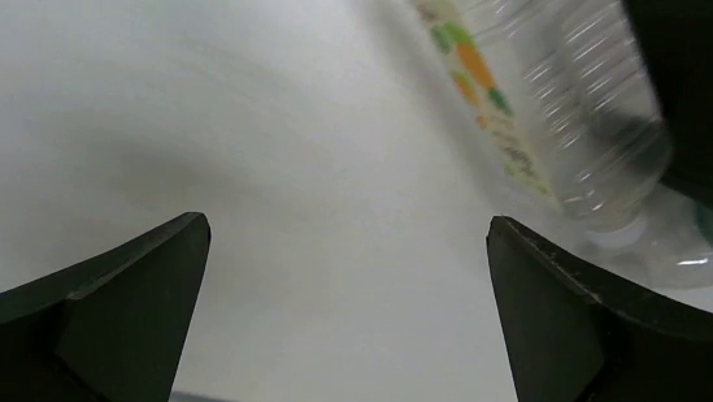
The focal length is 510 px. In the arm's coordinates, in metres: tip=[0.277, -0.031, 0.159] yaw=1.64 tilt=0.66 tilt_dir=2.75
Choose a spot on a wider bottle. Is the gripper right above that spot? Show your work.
Wider bottle: at (550, 47)
Going straight down, the gripper lands at: (267, 122)
Error right in the picture ≈ 0.123 m
Error up in the picture ≈ 0.044 m
Picture right, in the arm's axes = (cos(yaw), sin(yaw)) = (cos(1.64), sin(1.64)) = (-0.069, 0.998)
Picture up, in the arm's axes = (-sin(yaw), cos(yaw)) = (-0.998, -0.069)
Move = error right * picture right + error up * picture up = 0.123 * (-0.069, 0.998) + 0.044 * (-0.998, -0.069) = (-0.052, 0.120) m
New position = tip + move = (0.277, -0.031) + (-0.052, 0.120) = (0.225, 0.089) m
Distance to move = sqrt((-0.052)^2 + 0.120^2) = 0.131 m
Lined up (within 0.02 m)? 0.131 >= 0.02, so no
